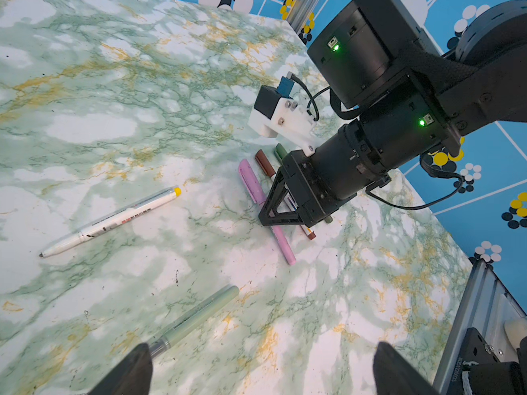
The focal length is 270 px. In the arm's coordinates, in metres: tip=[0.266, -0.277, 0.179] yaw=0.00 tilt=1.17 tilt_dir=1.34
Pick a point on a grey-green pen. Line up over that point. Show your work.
Grey-green pen: pixel (193, 318)
Where the gripper would land: (156, 390)
Error right in the picture ≈ 0.018 m
Error up in the picture ≈ 0.051 m
Picture right, in the arm's axes = (cos(yaw), sin(yaw)) = (cos(0.00), sin(0.00)) = (1.000, 0.000)
Picture up, in the arm's axes = (-sin(yaw), cos(yaw)) = (0.000, 1.000)
Move = error right × picture right + error up × picture up = 0.018 × (1.000, 0.000) + 0.051 × (0.000, 1.000) = (0.018, 0.051) m
Target = tip + move = (0.266, -0.277) + (0.018, 0.051) = (0.284, -0.226) m
Length of the move = √(0.018² + 0.051²) = 0.054 m
Already lined up (within 0.02 m)? 0.054 ≥ 0.02, so no
